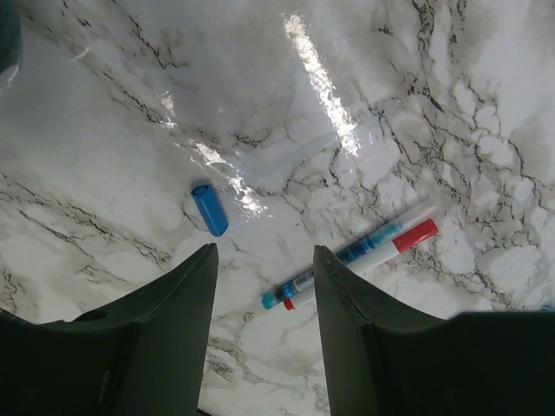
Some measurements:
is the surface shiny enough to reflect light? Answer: yes, there are bright streaks of light reflecting off it.
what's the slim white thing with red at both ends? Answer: it looks like a pen or marker with a red cap.
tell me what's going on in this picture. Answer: a dark two-fingered gripper is reaching in over a glossy white and grey marble-patterned surface. a small blue cap lies by itself, and a pen with blue parts lies next to a white one with red ends. part of a dark bluish object shows in the top left corner.
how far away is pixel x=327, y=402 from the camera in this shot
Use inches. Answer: 15.5
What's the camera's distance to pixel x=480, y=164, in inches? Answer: 8.4
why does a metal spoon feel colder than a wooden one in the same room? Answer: metal conducts heat away from your hand faster than wood does.
